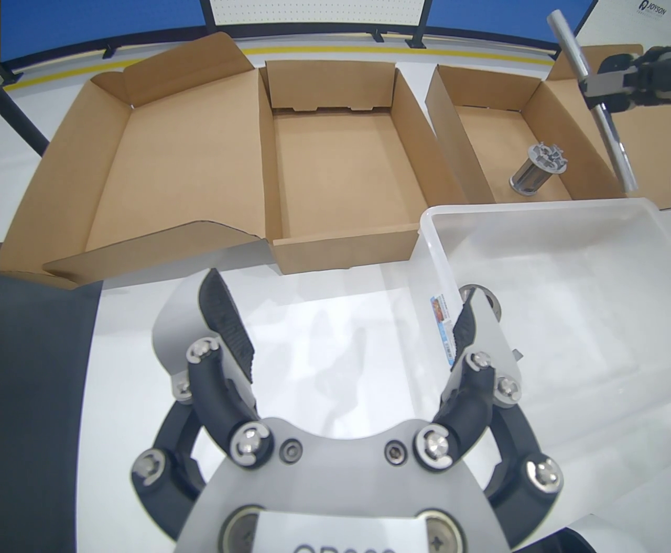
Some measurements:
1. Tell me if the spot at pixel (387,162) is beyond 76 centimeters from the camera.
A: No
B: Yes
A
2. Depth of the spot at pixel (364,423) from the viewer?
A: 5.4 centimeters
B: 11.1 centimeters
C: 22.9 centimeters
D: 47.3 centimeters
C
3. Between the spot at pixel (387,162) and the spot at pixel (364,423), how far is it?
A: 34.1 centimeters
B: 73.7 centimeters
A
4. does the spot at pixel (83,210) exceed 10 centimeters in distance from the camera
A: Yes
B: No
A
5. I'd like to know the distance between the spot at pixel (328,364) and the spot at pixel (326,223).
A: 16.8 centimeters
B: 53.2 centimeters
C: 29.9 centimeters
A
6. How far off is the spot at pixel (184,352) from the spot at pixel (83,210)?
A: 83.5 centimeters
B: 30.1 centimeters
C: 138.9 centimeters
D: 50.2 centimeters
B
7. Estimate the camera's range to the spot at pixel (326,223).
A: 139.5 centimeters
B: 51.7 centimeters
C: 31.5 centimeters
D: 84.9 centimeters
C
